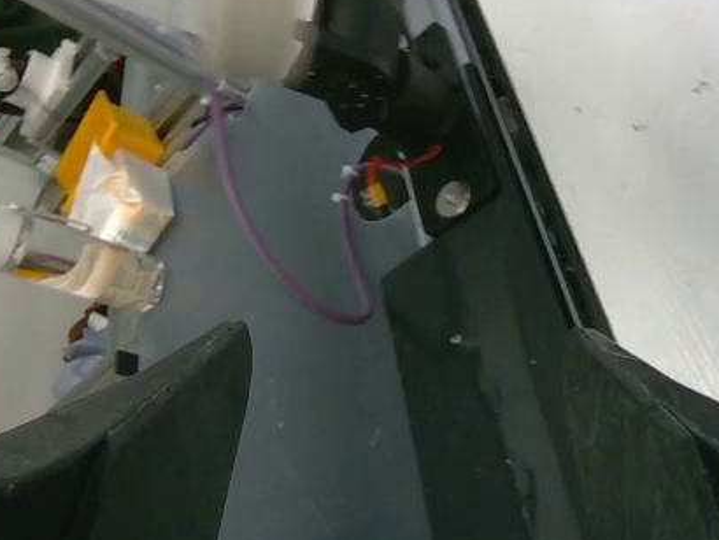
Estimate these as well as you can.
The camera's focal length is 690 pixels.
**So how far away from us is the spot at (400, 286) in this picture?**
526 millimeters

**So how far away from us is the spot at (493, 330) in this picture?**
446 millimeters

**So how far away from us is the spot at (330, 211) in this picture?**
630 millimeters

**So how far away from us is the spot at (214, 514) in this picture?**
127 millimeters

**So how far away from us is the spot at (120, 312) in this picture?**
887 millimeters

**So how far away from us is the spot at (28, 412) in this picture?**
2618 millimeters

